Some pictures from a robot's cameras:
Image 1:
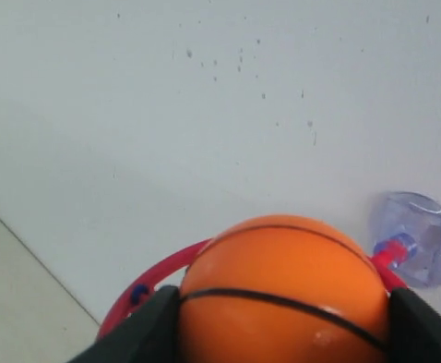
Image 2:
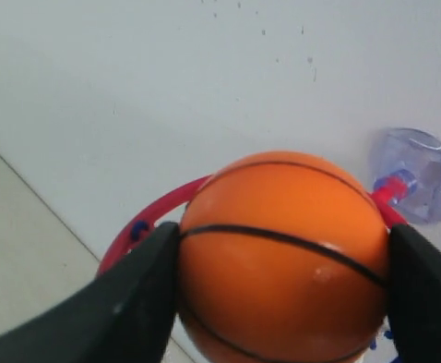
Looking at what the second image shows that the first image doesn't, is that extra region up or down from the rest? down
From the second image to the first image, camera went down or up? up
